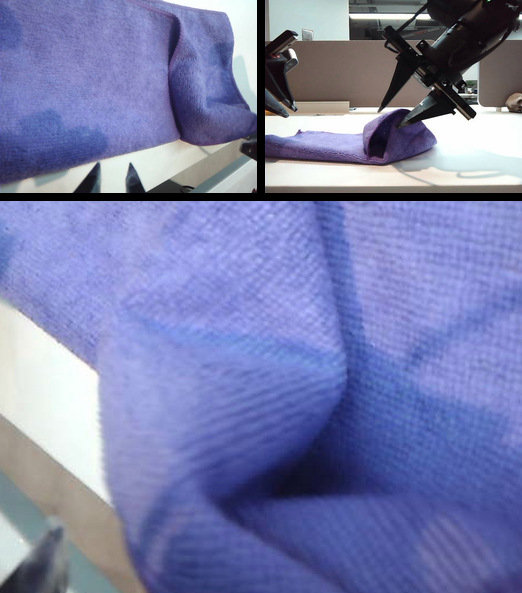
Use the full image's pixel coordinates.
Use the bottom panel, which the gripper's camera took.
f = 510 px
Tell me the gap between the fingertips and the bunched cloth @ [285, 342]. Approx. 0.049 m.
